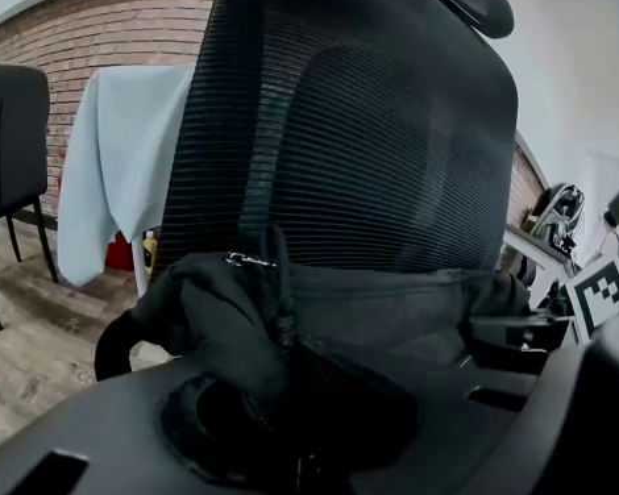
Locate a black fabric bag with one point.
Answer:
[385,302]

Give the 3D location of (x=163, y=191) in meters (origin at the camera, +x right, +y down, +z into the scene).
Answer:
(-0.208, -0.082, 0.233)

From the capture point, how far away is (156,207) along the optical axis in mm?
238

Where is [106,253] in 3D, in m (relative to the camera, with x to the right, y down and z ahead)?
(-0.367, 0.014, 0.250)

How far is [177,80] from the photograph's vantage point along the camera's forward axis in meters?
0.184

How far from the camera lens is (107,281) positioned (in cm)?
62.4

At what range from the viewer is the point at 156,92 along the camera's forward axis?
0.600 feet

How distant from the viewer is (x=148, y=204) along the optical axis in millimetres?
229

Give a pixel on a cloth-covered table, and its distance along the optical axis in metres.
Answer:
(120, 158), 0.206 metres

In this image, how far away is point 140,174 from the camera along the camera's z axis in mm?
215

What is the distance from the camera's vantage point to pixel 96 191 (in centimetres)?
21.4

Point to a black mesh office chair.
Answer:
(358, 105)

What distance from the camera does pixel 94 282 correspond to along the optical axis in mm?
582

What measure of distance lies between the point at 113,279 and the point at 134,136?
0.839 metres

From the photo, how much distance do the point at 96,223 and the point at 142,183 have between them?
139 millimetres
